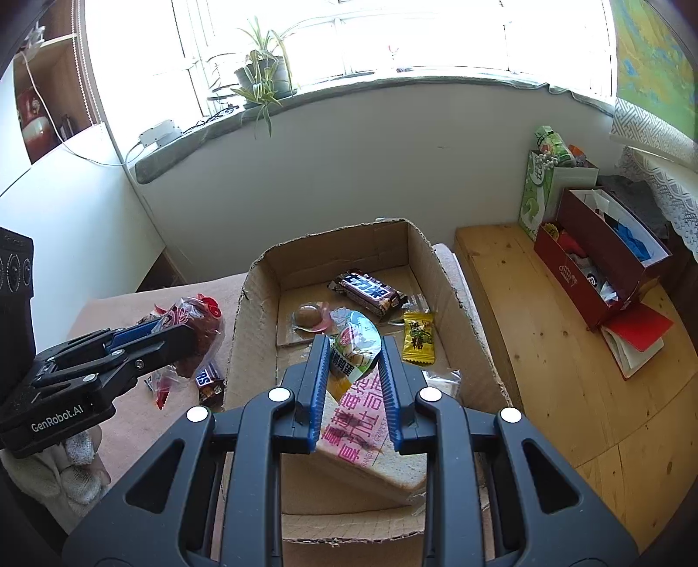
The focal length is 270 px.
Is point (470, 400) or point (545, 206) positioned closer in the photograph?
point (470, 400)

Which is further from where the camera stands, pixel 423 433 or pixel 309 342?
pixel 309 342

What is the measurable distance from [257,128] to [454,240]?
2.078 feet

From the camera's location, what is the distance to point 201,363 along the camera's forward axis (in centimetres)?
13.2

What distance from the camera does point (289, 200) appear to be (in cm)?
68.5

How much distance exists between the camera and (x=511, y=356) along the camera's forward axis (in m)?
0.440

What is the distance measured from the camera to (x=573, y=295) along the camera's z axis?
0.470 m

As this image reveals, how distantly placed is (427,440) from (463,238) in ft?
2.383

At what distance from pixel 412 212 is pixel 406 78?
0.360m

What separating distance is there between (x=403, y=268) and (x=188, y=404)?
0.285m

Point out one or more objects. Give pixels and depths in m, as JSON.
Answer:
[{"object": "green-white pouch", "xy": [356, 345], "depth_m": 0.111}]

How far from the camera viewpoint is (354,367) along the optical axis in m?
0.108

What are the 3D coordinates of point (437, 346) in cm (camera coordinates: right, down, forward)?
(7.7, 6.3, 22.4)

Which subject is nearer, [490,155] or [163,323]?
[163,323]

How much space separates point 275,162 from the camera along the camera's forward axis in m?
0.611

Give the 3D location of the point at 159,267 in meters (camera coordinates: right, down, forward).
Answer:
(-0.698, -0.029, 0.803)

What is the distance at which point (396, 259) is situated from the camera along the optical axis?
29.9cm

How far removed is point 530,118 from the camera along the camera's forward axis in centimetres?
49.1
